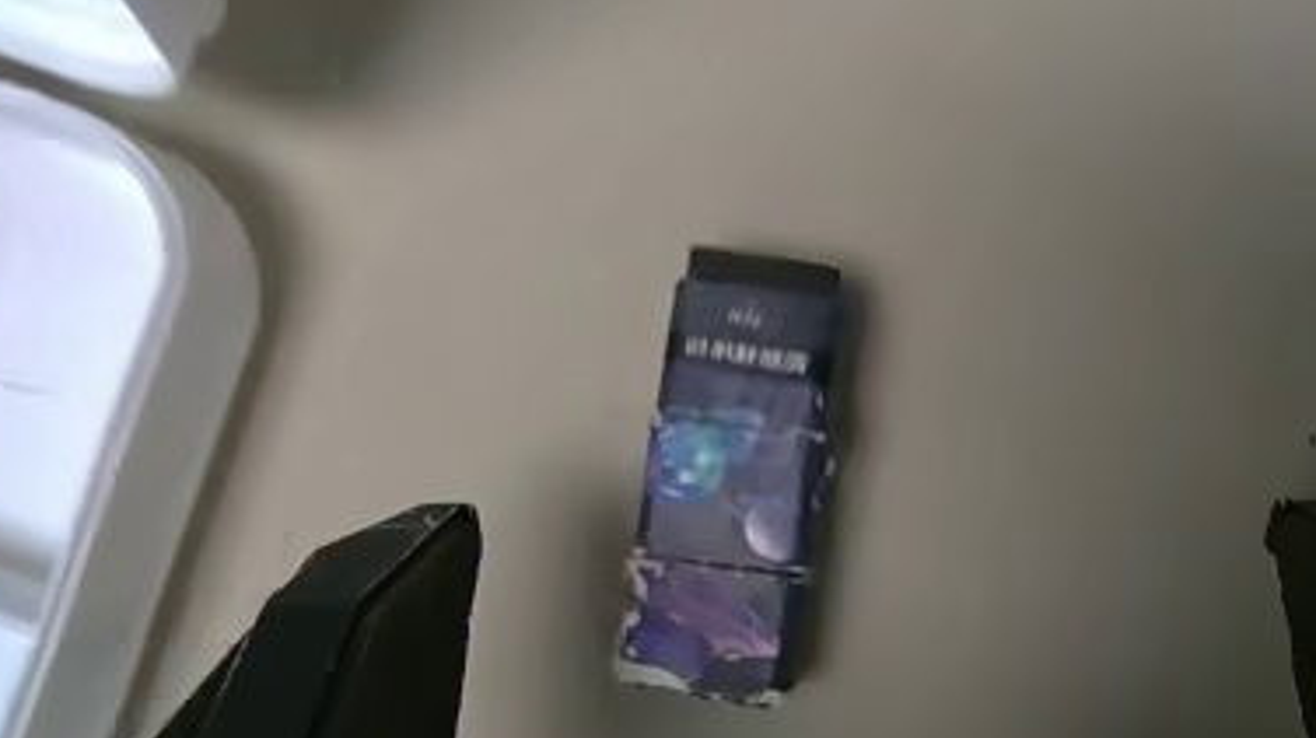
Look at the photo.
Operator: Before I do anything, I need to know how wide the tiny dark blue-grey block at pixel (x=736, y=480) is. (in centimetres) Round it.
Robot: About 2 centimetres.
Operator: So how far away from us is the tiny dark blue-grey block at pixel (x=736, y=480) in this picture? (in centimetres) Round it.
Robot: Roughly 13 centimetres from the viewpoint.
